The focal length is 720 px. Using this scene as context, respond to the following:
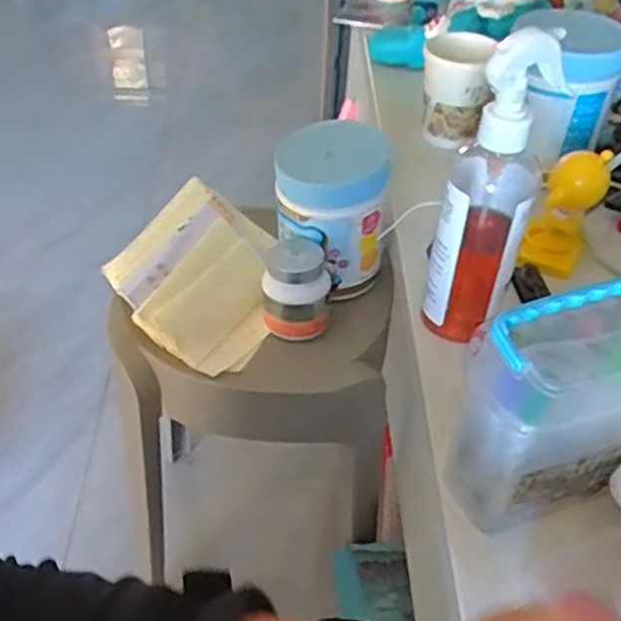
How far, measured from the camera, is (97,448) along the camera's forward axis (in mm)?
1110

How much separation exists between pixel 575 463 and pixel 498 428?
51mm

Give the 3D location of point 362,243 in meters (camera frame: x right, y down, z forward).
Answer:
(0.045, -0.057, 0.629)

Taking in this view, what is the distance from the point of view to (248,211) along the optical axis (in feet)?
2.40

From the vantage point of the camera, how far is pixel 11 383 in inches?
44.98

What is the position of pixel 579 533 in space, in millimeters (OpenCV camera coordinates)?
(154, 128, 412)

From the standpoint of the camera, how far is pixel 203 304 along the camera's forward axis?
0.62m

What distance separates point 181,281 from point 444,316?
23.1 cm

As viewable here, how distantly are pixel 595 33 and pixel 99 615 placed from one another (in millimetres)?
544

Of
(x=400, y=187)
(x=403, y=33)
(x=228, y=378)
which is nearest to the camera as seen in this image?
(x=228, y=378)

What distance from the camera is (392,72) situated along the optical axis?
2.850 ft

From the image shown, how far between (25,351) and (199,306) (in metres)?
0.67

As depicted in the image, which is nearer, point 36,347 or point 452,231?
point 452,231

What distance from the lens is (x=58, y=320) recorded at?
4.109 feet

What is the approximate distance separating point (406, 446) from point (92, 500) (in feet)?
1.78

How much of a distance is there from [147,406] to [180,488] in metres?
0.51

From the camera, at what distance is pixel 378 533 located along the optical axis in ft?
2.41

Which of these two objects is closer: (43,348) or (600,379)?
(600,379)

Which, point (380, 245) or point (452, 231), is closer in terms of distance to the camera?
point (452, 231)

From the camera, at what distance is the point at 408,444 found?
739mm

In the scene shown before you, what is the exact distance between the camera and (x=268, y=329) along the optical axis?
645mm

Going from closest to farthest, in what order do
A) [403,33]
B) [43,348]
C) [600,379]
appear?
[600,379]
[403,33]
[43,348]

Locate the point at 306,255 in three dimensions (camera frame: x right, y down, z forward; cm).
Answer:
(-0.4, -4.5, 60.3)
